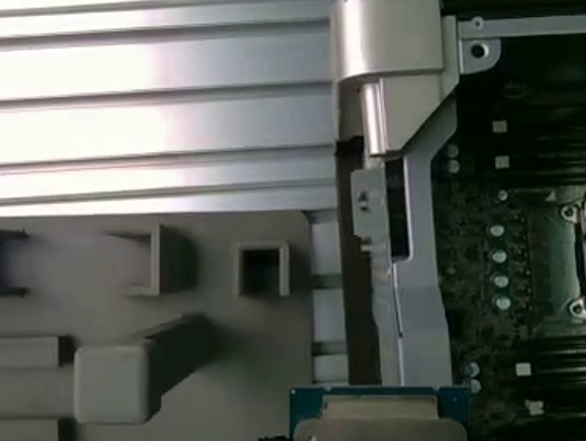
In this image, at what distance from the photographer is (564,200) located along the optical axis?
0.351 m

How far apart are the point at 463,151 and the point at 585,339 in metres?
0.129

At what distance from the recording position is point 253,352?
37.0 centimetres

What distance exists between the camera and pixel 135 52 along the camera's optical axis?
0.394 meters

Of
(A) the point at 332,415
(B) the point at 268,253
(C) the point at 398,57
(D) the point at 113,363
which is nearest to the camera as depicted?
(A) the point at 332,415

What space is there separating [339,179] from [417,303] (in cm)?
15.9

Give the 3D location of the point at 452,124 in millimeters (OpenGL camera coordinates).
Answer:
(58, 35, -224)

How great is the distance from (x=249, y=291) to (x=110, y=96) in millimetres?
150

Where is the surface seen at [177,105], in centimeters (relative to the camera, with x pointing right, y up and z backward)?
(-7.0, 7.1, -39.0)

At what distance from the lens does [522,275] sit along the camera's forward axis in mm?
349

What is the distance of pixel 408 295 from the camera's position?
0.708 ft

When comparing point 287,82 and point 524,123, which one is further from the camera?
point 287,82

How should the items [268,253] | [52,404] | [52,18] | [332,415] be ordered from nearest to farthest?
[332,415] → [268,253] → [52,404] → [52,18]

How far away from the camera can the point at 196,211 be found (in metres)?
0.385

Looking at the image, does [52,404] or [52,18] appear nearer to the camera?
[52,404]

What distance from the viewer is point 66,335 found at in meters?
0.378

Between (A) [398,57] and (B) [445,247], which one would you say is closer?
(A) [398,57]

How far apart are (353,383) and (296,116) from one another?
163mm

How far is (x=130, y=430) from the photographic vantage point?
0.372 m

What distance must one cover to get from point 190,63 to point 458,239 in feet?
0.642

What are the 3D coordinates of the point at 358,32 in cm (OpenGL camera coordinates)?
(2.3, 6.5, -21.4)

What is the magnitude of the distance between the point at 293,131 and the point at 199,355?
14.4 cm

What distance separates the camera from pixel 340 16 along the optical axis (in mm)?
220
